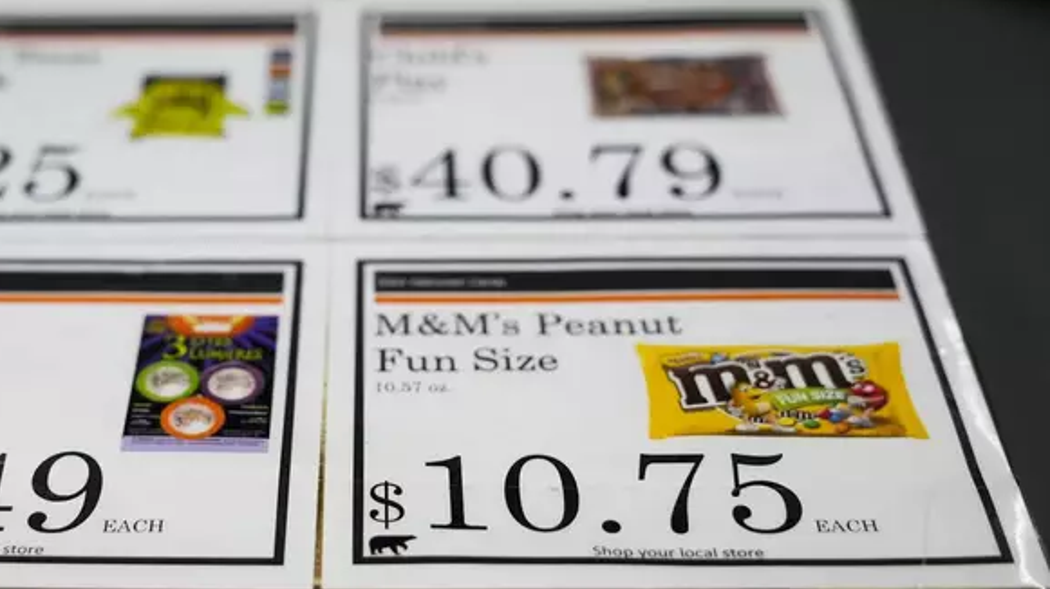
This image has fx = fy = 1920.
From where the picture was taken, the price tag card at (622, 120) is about 34.2 centimetres away.
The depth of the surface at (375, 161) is 33.5 centimetres.
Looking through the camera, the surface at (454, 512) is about 28.6 centimetres away.
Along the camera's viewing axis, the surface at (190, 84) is 34.8 centimetres out.
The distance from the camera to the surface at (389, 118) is 34.3 centimetres.
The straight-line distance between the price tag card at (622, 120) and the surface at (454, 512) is 9.0 centimetres.
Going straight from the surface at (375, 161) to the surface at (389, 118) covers 1.2 centimetres.
